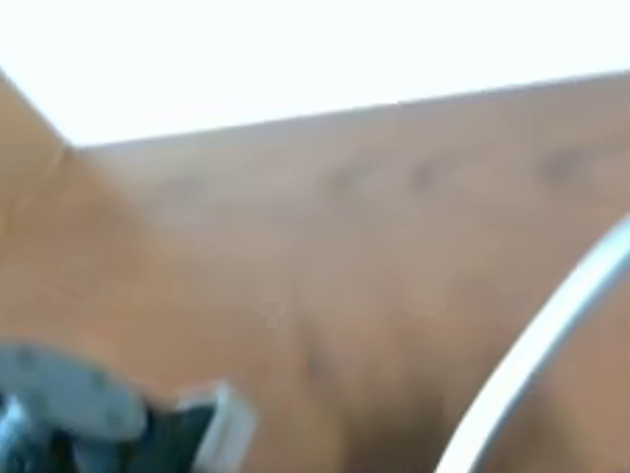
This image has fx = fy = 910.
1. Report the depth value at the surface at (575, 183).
54.7 cm or so.
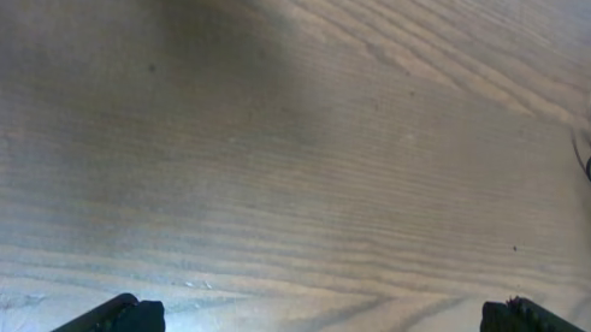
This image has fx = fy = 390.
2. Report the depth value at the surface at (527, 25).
38.6 cm or so.
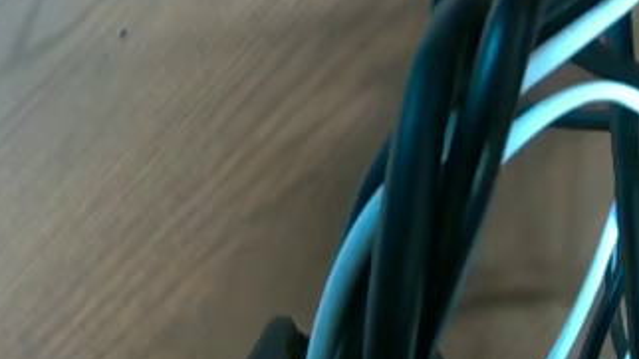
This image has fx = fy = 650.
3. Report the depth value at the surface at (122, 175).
38.9 cm or so.
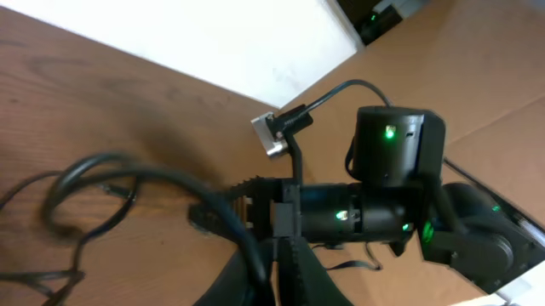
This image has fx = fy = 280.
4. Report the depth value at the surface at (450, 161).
78.7 cm or so.
